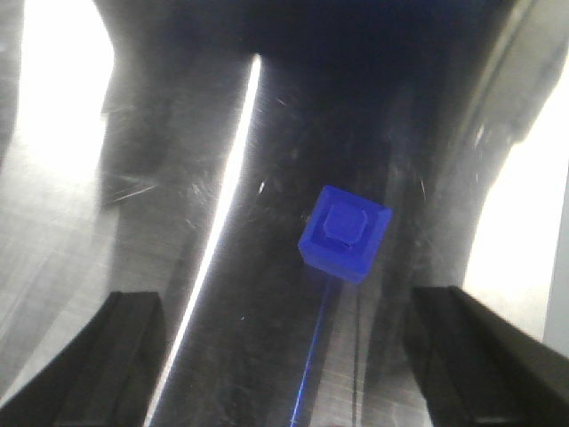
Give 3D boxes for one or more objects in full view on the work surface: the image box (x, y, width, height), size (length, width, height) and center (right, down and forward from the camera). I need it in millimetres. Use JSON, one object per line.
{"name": "blue cube", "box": [299, 186, 93, 97], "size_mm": [47, 45, 64], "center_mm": [39, 18, 293]}

